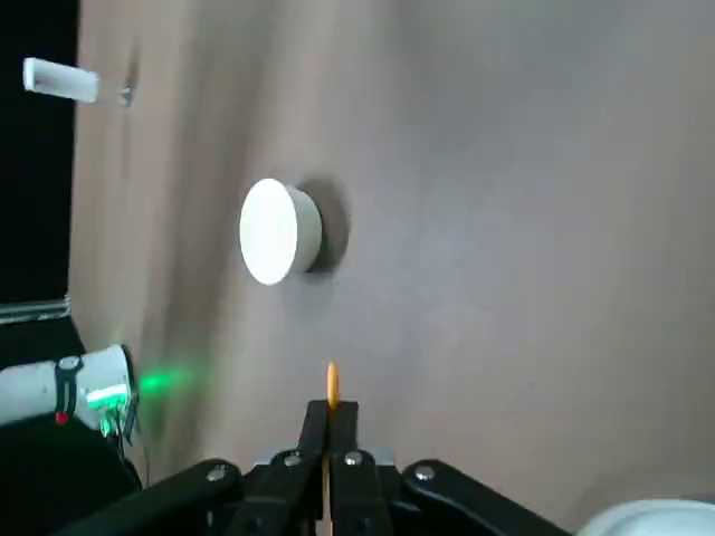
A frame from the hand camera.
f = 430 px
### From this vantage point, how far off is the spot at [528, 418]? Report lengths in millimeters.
329 millimeters.

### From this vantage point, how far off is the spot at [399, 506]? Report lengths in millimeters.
101 millimeters.

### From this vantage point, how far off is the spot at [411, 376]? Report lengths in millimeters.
410 millimeters.

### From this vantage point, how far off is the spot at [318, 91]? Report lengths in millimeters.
486 millimeters.

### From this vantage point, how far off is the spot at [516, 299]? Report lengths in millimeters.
332 millimeters.

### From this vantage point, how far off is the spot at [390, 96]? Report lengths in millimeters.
412 millimeters.

